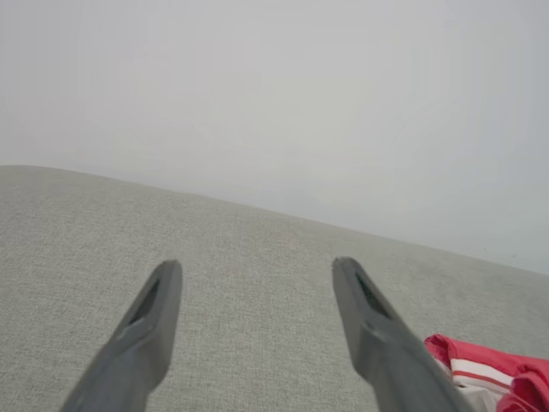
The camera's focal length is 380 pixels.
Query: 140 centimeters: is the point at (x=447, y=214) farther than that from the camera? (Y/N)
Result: N
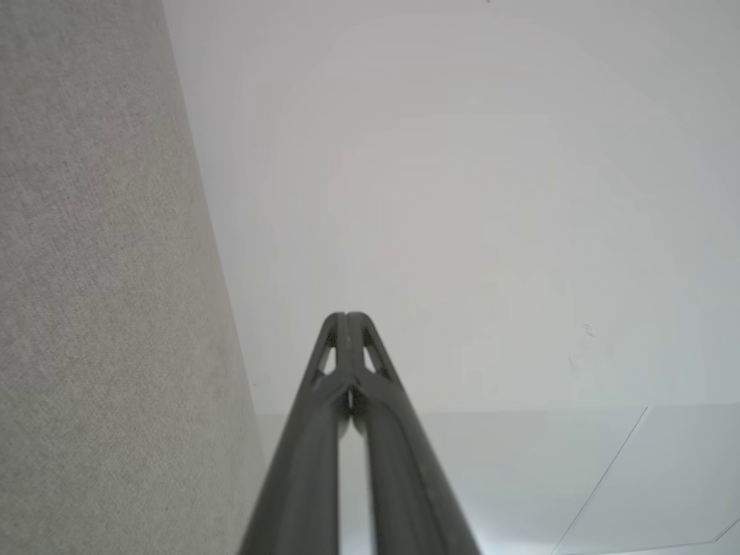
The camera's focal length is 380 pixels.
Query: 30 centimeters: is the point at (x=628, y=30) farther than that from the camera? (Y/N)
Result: Y
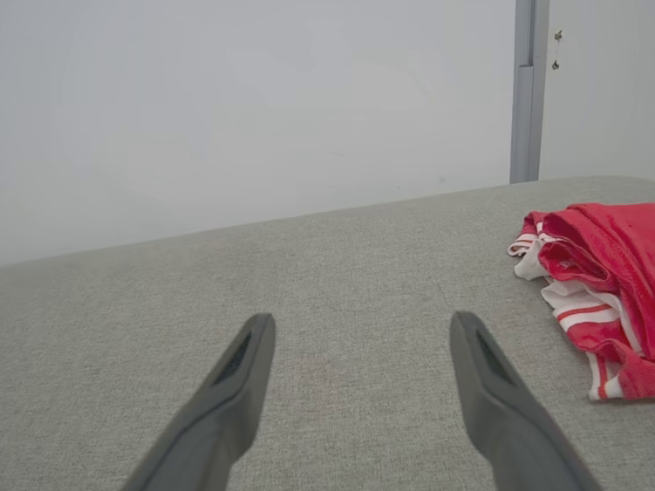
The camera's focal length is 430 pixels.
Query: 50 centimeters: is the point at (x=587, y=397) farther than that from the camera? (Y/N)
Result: N
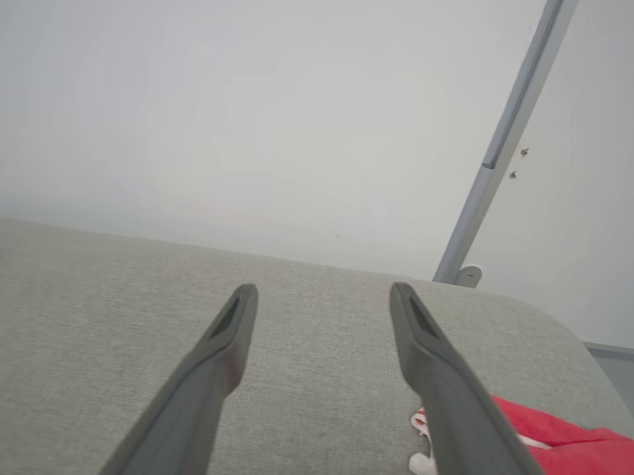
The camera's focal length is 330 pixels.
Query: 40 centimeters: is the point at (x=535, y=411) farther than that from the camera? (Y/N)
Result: N
